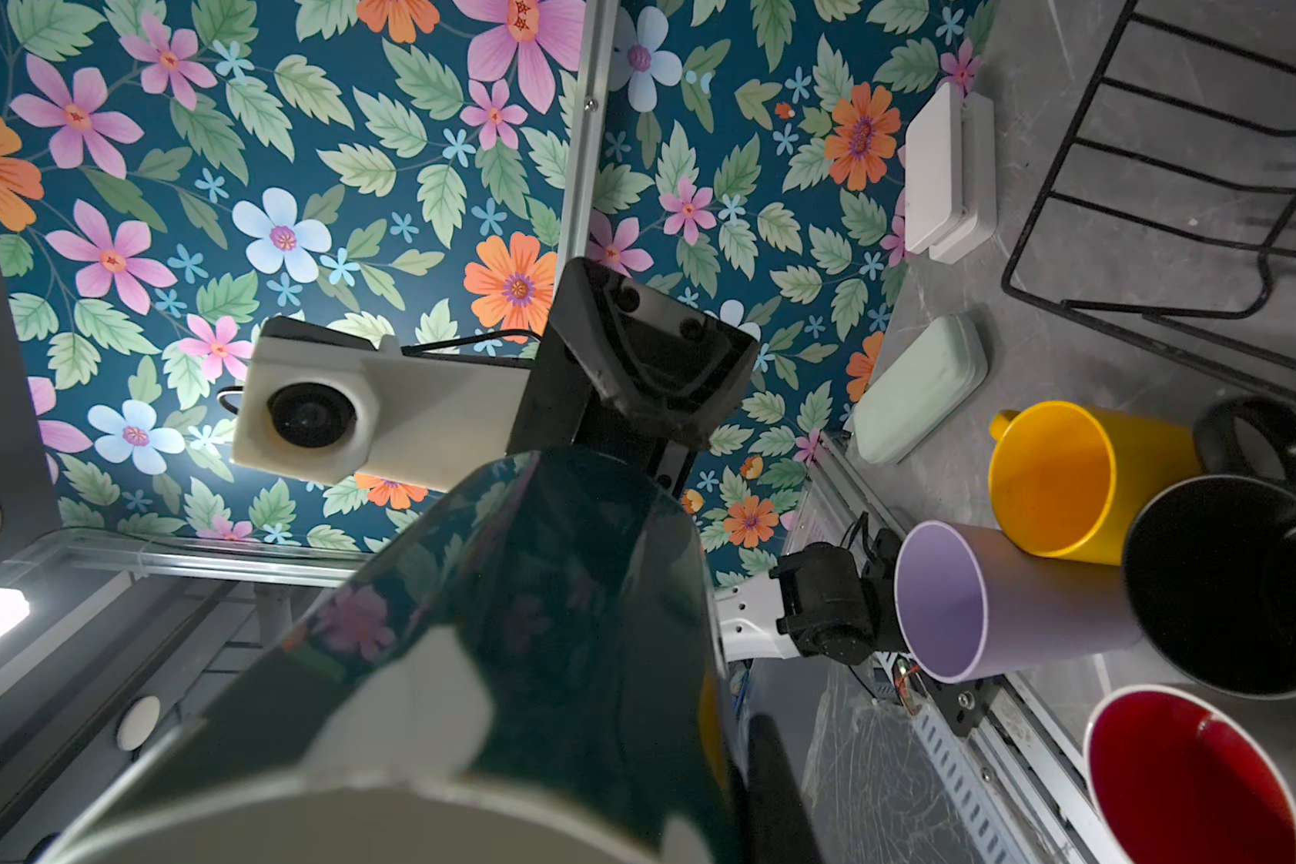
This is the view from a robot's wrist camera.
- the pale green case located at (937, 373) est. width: 7 centimetres
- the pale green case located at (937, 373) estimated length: 17 centimetres
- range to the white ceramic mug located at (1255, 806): 25 centimetres
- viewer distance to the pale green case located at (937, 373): 47 centimetres
